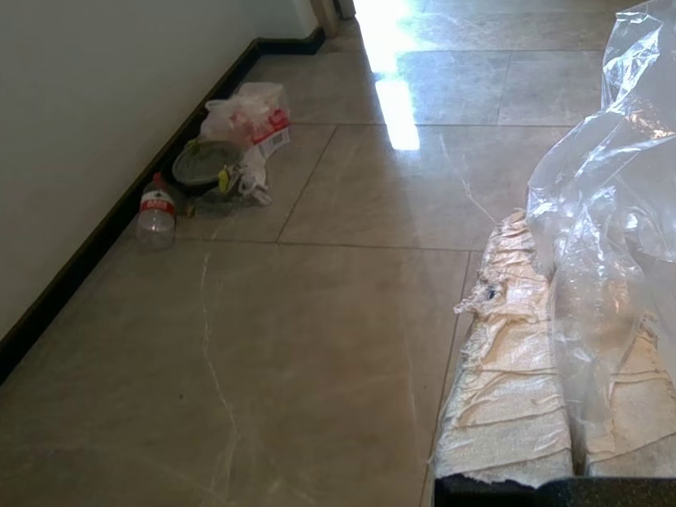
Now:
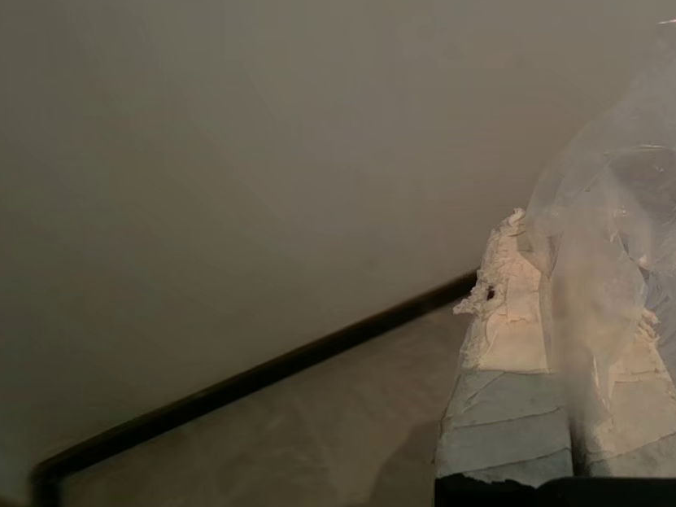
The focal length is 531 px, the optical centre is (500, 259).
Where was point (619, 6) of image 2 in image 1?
out of view
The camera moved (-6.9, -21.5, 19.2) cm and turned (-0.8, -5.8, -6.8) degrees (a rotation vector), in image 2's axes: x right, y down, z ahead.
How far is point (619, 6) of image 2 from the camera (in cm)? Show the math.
Match in image 1: out of view, so can't triangulate
Depth by eye ≈ 67.8 cm
